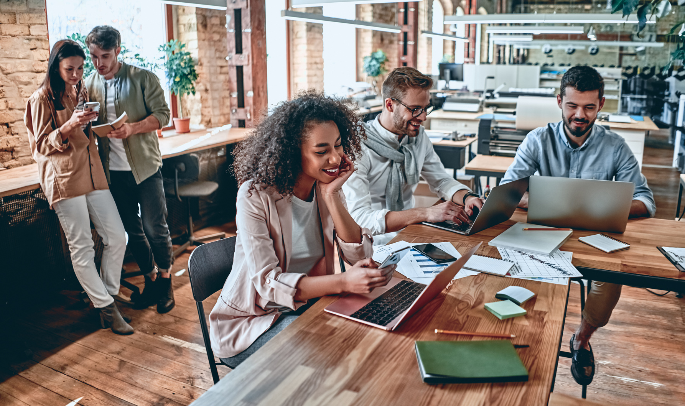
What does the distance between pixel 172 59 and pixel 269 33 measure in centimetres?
242

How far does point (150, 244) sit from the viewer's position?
3.51 meters

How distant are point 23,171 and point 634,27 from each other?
19.8 meters

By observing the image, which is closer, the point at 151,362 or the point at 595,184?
the point at 595,184

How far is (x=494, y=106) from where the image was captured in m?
7.52

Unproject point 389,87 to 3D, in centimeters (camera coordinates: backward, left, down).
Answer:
(-254, -22, -55)

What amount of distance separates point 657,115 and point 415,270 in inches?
508

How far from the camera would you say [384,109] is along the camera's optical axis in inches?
103

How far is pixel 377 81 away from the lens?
8914 mm

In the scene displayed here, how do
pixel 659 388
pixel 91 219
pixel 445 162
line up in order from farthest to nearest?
pixel 445 162
pixel 91 219
pixel 659 388

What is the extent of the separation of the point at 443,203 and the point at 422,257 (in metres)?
0.50

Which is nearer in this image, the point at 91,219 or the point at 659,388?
the point at 659,388

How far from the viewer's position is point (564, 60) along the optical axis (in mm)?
19891

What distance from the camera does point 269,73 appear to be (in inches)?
265

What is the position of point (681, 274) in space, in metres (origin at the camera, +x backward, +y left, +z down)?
(-1.73, -1.11, 0.23)

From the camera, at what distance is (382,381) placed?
1.13 m

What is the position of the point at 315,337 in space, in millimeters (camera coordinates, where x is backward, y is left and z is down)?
(-1319, 68, 336)

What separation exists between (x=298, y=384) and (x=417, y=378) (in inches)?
10.1

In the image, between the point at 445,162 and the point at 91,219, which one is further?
the point at 445,162

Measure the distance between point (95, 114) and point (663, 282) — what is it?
264cm

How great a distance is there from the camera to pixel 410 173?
265 cm

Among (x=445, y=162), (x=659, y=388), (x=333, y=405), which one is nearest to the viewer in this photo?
(x=333, y=405)

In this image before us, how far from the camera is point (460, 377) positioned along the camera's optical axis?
112 cm
